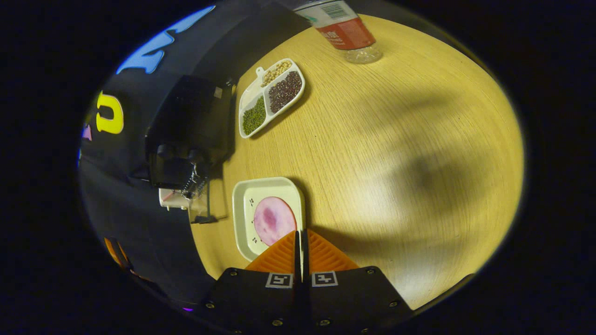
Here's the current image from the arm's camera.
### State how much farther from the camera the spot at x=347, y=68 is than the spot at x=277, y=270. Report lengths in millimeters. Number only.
70

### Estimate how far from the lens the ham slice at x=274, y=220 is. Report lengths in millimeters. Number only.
182

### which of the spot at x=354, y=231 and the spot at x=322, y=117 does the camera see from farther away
spot at x=322, y=117

